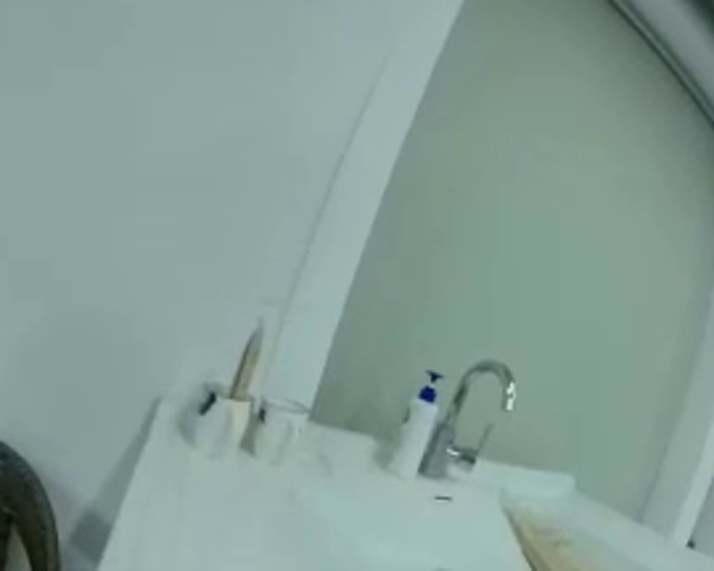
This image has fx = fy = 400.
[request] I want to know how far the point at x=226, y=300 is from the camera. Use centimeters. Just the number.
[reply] 65.7
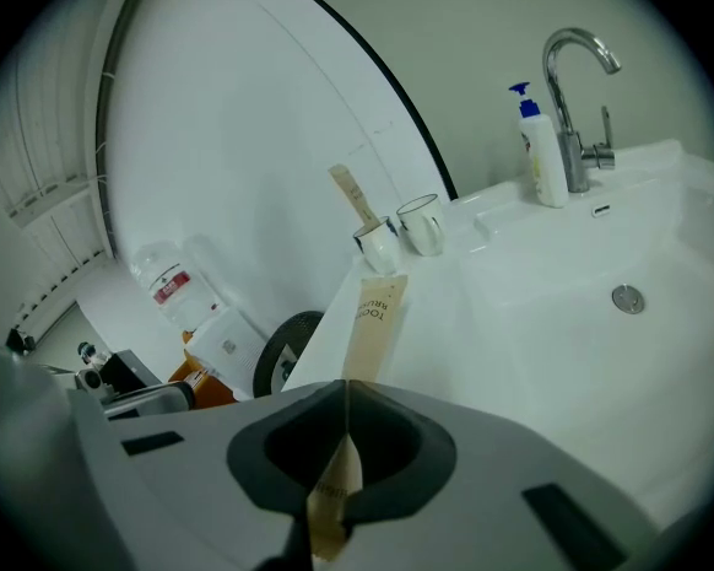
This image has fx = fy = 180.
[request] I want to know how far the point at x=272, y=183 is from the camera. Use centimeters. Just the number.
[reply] 42.4
